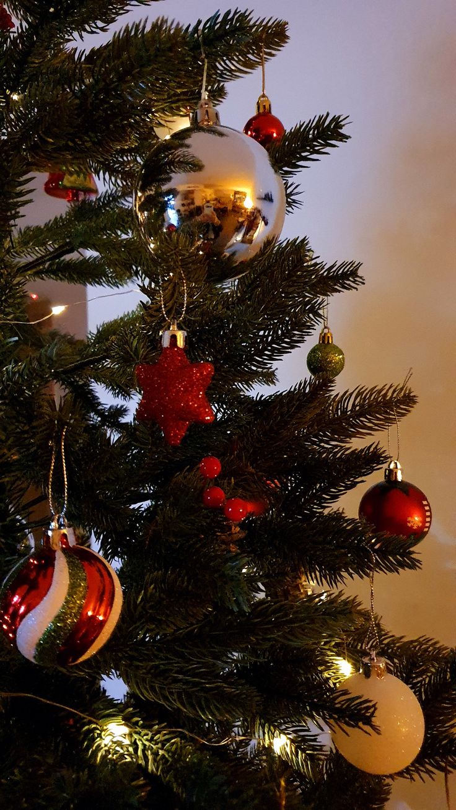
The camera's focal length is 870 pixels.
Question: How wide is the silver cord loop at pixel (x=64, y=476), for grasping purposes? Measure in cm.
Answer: Around 0.8 cm

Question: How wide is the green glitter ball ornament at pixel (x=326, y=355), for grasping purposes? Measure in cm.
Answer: Around 2.9 cm

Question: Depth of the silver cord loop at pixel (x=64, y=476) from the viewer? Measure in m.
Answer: Around 0.407 m

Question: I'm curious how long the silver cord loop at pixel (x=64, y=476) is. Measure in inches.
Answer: Around 1.7 in

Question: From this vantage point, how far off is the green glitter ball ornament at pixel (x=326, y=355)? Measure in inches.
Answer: Around 28.3 in

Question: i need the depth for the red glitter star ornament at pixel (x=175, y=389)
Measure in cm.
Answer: Around 43.5 cm

